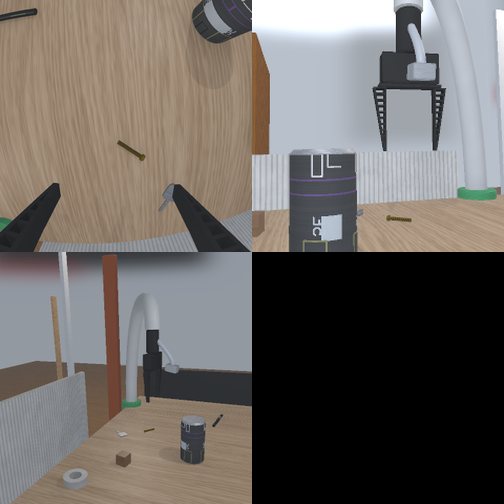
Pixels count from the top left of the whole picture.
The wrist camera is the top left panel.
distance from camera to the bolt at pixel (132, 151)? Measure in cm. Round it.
About 22 cm
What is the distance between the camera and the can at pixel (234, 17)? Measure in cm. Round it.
About 13 cm
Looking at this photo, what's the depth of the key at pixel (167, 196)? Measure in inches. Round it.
About 10 in
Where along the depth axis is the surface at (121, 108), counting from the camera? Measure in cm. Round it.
About 22 cm
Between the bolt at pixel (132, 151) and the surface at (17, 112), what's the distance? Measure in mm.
About 170 mm
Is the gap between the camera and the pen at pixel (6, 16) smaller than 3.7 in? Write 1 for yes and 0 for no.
0
